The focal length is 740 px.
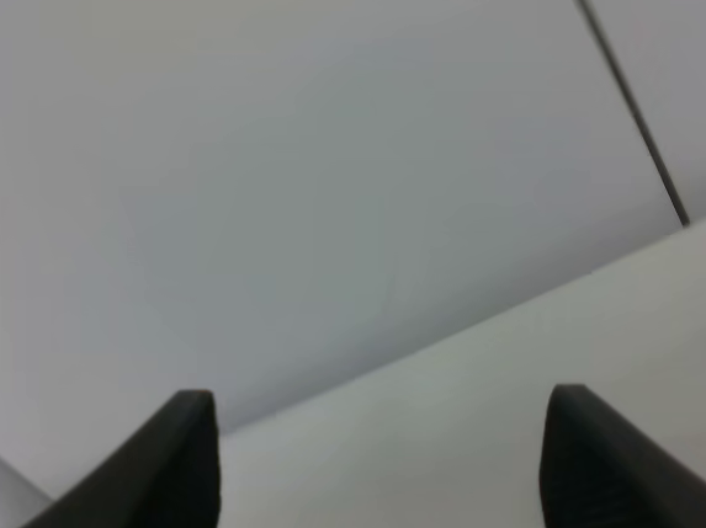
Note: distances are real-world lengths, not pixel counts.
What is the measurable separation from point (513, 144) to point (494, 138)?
12mm

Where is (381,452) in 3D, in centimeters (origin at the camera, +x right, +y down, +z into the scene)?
(1.5, 9.8, 39.0)

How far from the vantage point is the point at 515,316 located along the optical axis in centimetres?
41.7

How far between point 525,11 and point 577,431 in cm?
35.8

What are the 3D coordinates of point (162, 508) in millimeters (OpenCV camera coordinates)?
(-24, 31, 96)

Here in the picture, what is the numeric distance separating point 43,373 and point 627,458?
0.55 metres

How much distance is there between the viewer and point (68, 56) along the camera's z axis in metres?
0.44

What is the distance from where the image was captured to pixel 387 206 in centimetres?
48.1

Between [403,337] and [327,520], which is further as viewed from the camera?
[403,337]

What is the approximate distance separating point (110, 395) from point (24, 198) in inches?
6.64

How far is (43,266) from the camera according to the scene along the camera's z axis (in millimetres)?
516

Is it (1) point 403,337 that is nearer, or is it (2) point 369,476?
(2) point 369,476

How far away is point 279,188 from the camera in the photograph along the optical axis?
47.8 cm

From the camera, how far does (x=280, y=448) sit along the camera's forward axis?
1.486 ft

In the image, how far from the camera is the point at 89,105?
0.45m

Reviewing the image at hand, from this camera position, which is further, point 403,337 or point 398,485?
point 403,337

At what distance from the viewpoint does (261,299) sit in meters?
0.52

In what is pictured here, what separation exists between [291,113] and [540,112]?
14.9cm

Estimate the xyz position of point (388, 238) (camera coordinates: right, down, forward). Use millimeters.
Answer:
(24, -17, 493)

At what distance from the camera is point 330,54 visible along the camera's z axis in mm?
432

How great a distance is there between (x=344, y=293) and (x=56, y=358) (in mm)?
223
